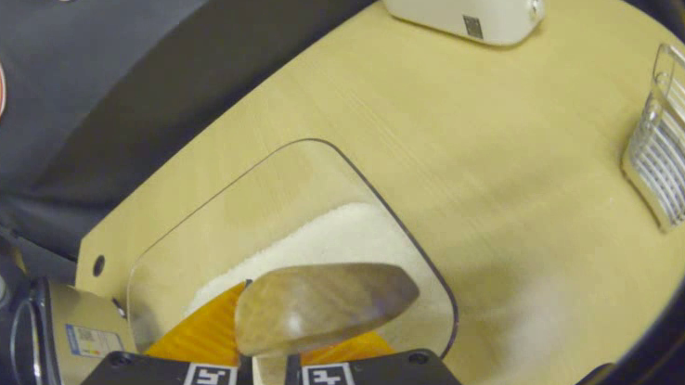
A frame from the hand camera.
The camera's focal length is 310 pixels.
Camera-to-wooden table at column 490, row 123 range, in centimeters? 27.1
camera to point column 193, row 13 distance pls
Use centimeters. 33.0
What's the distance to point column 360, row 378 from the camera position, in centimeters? 6.9
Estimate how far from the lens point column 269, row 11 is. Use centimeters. 37.7
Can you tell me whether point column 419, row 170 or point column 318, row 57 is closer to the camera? point column 419, row 170
